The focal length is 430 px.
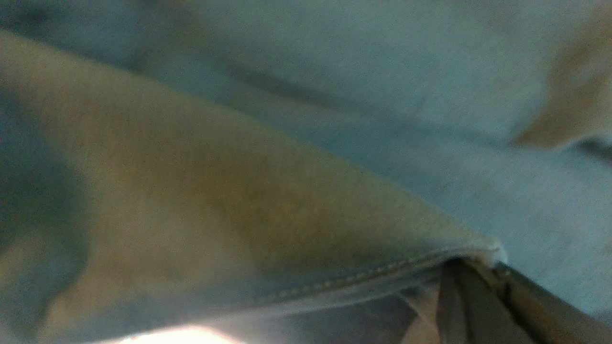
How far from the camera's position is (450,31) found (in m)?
0.183

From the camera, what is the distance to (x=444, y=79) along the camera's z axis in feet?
0.593

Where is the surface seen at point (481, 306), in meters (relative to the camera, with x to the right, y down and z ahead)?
(0.034, 0.026, 0.089)

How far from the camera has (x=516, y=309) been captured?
0.089 m

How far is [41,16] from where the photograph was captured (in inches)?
6.83

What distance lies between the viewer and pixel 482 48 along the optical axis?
0.184 metres

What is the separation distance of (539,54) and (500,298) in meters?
0.134

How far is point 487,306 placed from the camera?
8.9cm

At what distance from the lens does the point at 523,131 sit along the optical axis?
18.3 centimetres

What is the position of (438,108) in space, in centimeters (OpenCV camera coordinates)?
(5.1, -3.0, 18.0)

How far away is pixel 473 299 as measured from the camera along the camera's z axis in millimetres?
91

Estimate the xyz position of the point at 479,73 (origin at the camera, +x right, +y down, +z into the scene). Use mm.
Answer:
(69, -45, 183)

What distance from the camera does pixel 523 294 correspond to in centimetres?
9.2
